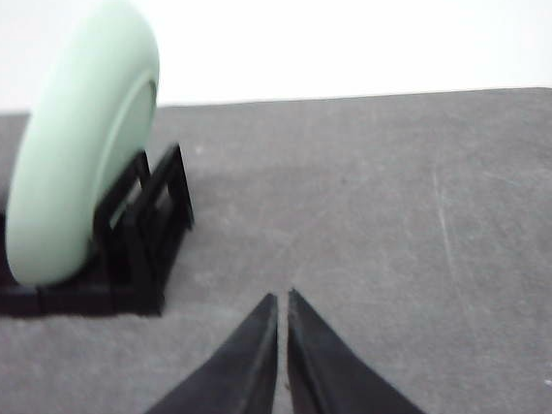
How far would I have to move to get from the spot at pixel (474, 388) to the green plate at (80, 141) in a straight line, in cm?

25.0 centimetres.

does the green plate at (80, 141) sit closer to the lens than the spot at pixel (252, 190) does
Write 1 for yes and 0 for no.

1

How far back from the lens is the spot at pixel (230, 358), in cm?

8.8 centimetres.

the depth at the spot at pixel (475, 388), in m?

0.242 metres.

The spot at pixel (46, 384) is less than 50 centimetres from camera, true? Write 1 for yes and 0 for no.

1

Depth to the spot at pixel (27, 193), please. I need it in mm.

223 millimetres.

